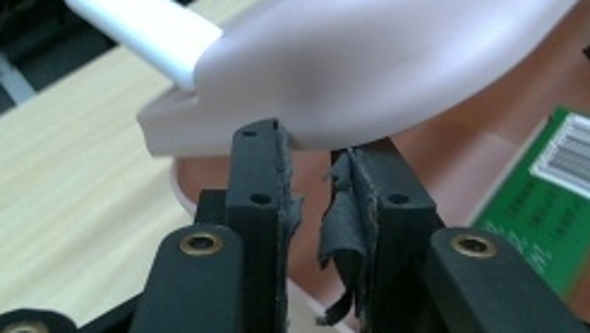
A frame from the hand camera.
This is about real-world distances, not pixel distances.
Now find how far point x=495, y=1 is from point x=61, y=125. Somewhere around 41.5 centimeters.
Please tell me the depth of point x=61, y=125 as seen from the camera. 44.0 centimeters, roughly.
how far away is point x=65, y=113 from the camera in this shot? I'd estimate 45.2 centimeters.
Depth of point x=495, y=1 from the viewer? That's 10.4 centimeters.
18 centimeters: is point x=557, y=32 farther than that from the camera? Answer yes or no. yes
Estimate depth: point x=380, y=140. Approximately 10.9 centimeters.
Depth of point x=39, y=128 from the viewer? The depth is 44.3 centimeters.
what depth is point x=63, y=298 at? I'd estimate 32.5 centimeters.
